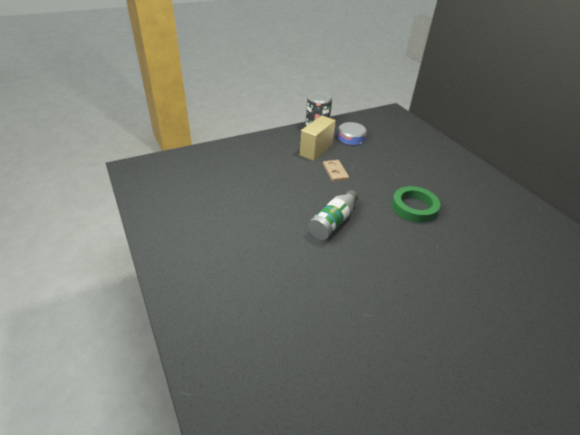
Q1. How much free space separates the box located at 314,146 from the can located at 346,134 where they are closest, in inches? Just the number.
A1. 1.2

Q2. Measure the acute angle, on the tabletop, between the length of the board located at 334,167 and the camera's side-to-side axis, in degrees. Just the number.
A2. 75

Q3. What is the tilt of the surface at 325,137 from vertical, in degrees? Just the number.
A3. 0

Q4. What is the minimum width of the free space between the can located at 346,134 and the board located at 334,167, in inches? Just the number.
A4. 4.0

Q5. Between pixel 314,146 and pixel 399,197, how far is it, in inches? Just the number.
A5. 10.8

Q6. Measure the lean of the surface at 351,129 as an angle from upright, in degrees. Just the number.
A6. 90

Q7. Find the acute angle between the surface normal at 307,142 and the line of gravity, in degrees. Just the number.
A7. 90

